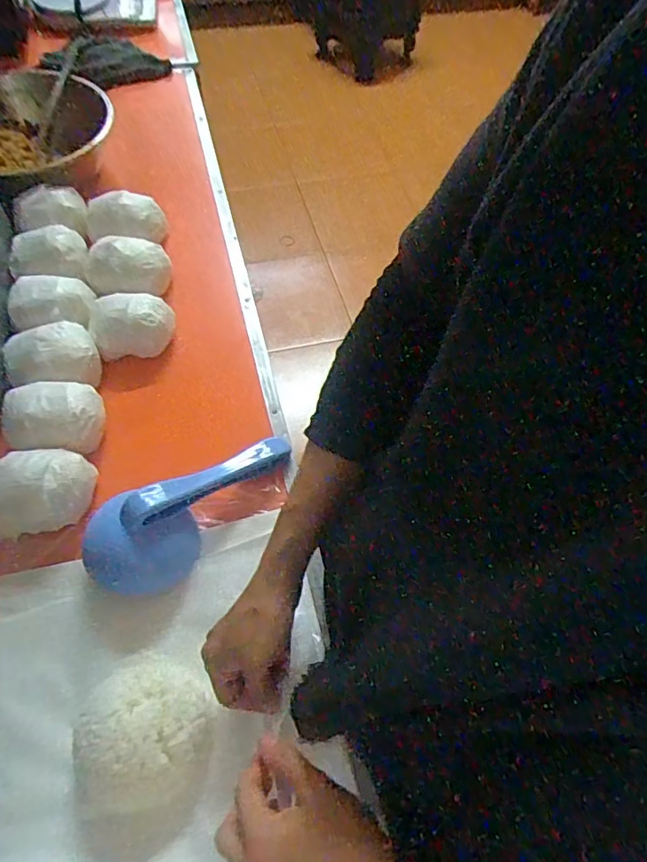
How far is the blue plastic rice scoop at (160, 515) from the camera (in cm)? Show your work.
Edges: (82, 540), (287, 462)
Actual span ≈ 19.4 cm
Span in the image = √((287 - 82)² + (540 - 462)²) = 219 px
Focal length ≈ 540 px
Depth = focal length × actual span / span in the image = 540 × 19.4 / 219 = 47.8 cm
